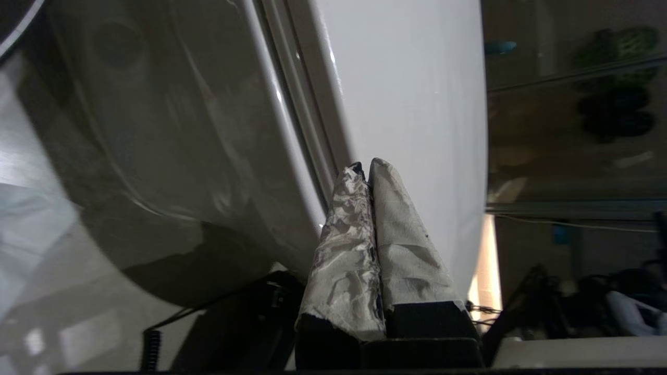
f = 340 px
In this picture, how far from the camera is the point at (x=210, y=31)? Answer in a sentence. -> In camera coordinates, the point at (x=210, y=31) has a depth of 227 mm.
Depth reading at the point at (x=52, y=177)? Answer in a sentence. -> The distance between the lens and the point at (x=52, y=177) is 496 mm.
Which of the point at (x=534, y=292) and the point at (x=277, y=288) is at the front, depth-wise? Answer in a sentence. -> Looking at the point at (x=534, y=292) and the point at (x=277, y=288), what sits nearer the lens is the point at (x=277, y=288).
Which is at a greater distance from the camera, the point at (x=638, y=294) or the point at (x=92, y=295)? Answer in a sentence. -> Between the point at (x=638, y=294) and the point at (x=92, y=295), the object deeper in the scene is the point at (x=638, y=294).
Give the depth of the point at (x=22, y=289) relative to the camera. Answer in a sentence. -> The distance from the camera to the point at (x=22, y=289) is 452 mm.
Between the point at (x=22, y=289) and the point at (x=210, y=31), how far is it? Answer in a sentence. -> The point at (x=210, y=31) and the point at (x=22, y=289) sit about 469 mm from each other.
